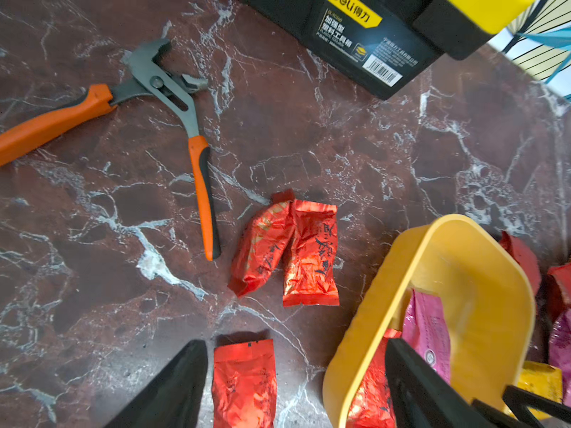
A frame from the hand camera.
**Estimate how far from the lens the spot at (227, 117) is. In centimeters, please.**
25.6 cm.

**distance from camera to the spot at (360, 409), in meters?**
Roughly 0.220 m from the viewpoint.

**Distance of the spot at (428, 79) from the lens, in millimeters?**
Its depth is about 334 mm.

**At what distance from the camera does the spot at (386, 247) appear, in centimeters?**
About 28.6 cm from the camera.

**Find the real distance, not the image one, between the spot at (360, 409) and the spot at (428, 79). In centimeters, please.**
approx 39.4 cm

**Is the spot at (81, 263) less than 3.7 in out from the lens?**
no

